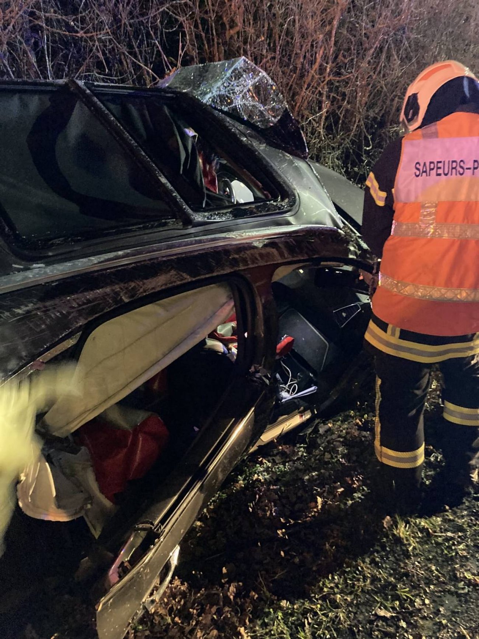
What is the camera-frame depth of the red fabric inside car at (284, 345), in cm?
245.1
